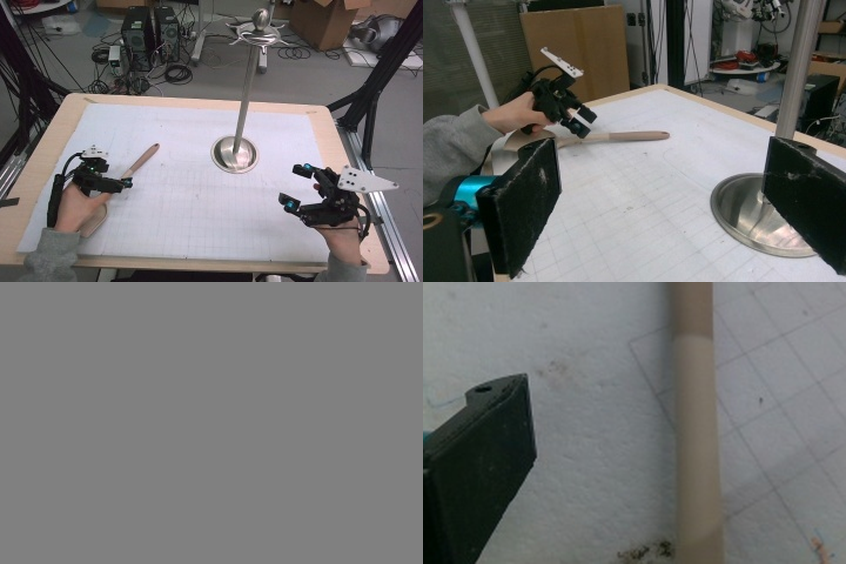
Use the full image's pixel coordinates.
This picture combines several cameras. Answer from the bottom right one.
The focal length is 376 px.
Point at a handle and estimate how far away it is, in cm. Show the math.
Pixel: (693, 372)
Endpoints: (674, 372), (713, 371)
Apparent span = √((713 - 674)² + (372 - 371)²) = 39 px
True span ≈ 1.5 cm
Depth = focal length × true span / apparent span = 376 × 1.5 / 39 = 14.5 cm
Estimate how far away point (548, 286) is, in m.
0.15
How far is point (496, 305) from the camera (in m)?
0.14
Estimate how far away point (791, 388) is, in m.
0.14
